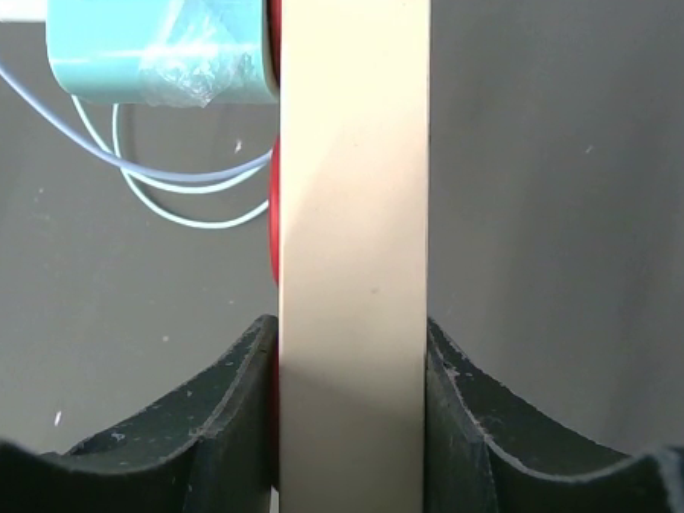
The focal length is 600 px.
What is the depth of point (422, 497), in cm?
11.7
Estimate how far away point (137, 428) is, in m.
0.08
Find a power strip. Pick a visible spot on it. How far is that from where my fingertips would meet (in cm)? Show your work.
Where the fingertips would meet: pixel (349, 331), depth ≈ 14.9 cm
Power strip: pixel (351, 108), depth ≈ 11.7 cm
Ahead = object depth - fingertip depth = 11.7 - 14.9 = -3.2 cm
Right of the fingertips ≈ 0.1 cm
Down from the fingertips ≈ -4.8 cm
Straight-line distance = sqrt(ahead^2 + right^2 + down^2) = sqrt((-3.2)^2 + 0.1^2 + (-4.8)^2) = 5.8 cm
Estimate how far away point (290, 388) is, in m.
0.12
